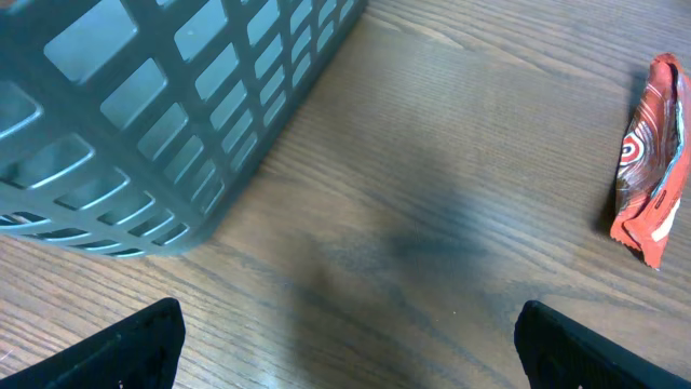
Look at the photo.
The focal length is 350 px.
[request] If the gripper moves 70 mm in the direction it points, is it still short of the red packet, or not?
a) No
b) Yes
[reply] b
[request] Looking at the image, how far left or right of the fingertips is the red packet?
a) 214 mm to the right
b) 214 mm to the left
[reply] a
